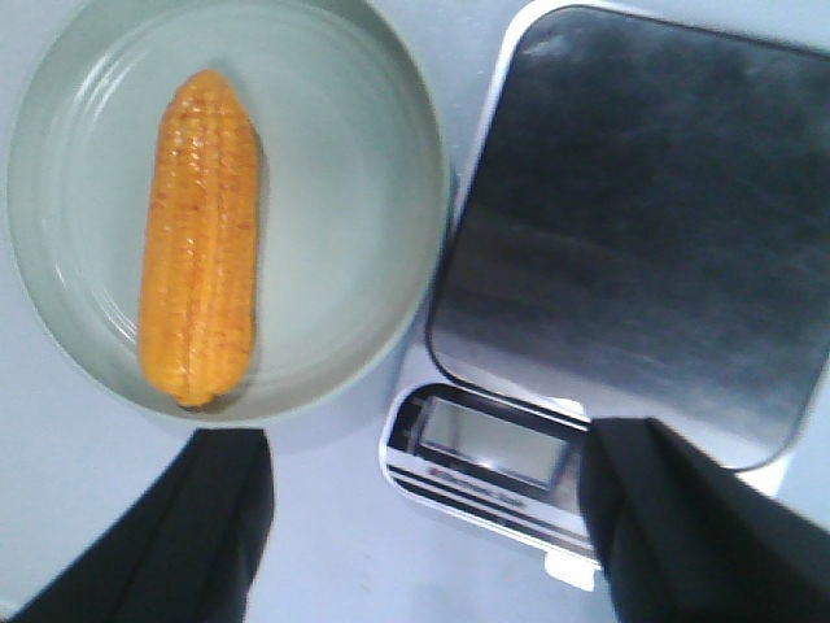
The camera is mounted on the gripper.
Work out how long the corn is. -> 13.3cm end to end.
